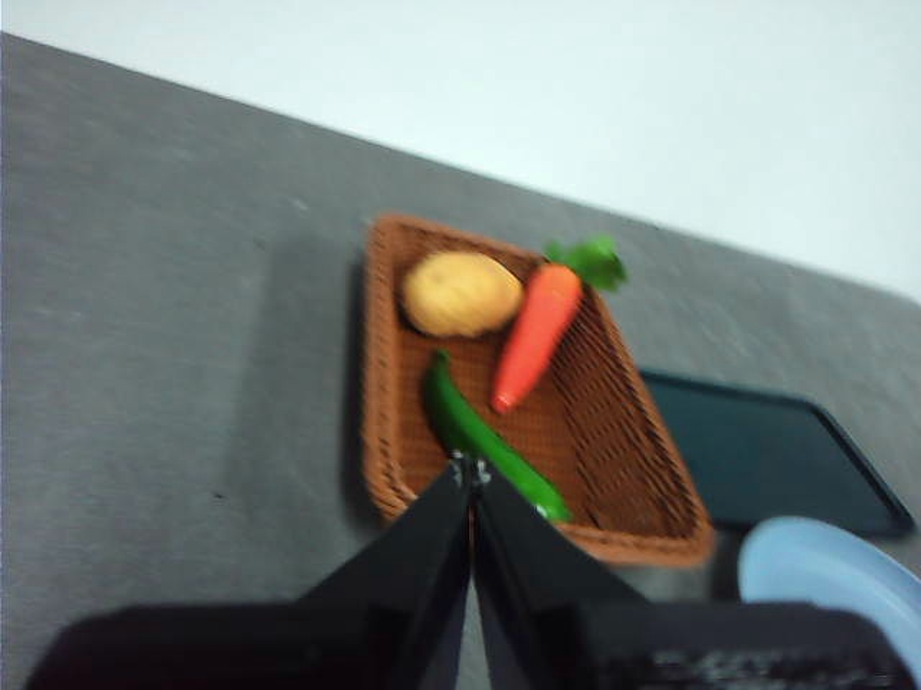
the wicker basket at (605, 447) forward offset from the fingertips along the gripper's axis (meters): 0.261
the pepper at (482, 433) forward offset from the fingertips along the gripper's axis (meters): 0.224
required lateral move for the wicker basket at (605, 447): right
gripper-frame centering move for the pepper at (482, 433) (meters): right by 0.007, down by 0.110
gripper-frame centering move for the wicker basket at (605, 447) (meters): right by 0.087, down by 0.140
